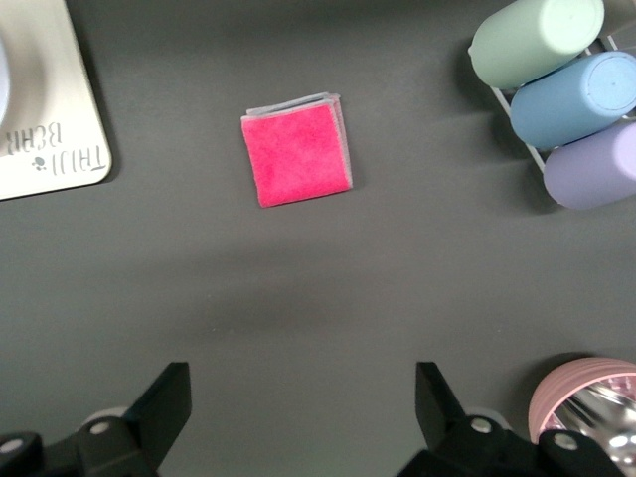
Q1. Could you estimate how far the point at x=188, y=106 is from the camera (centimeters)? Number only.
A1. 49.0

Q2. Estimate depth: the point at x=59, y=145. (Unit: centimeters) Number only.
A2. 51.2

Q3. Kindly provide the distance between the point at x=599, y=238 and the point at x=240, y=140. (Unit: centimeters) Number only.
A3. 48.4

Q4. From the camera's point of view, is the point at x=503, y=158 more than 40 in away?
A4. No.

